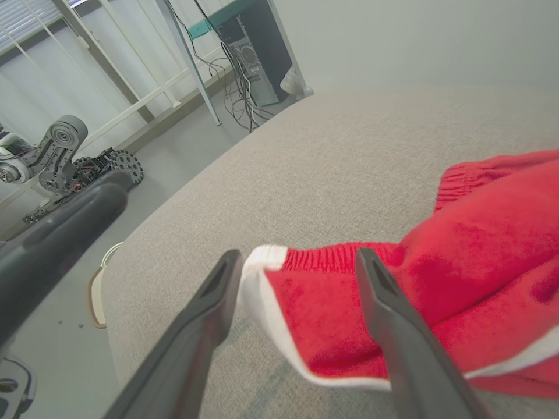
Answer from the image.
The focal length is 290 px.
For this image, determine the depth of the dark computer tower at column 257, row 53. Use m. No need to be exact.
The dark computer tower at column 257, row 53 sits about 1.31 meters away.
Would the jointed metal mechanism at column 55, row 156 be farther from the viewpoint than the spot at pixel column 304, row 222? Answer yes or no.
Yes.
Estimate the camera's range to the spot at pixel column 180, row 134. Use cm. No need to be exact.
Around 188 centimeters.
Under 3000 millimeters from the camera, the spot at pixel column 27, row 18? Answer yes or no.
Yes.
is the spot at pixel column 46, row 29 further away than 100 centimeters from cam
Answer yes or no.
Yes.
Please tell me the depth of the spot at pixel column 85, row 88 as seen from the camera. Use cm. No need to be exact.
Close to 181 centimeters.
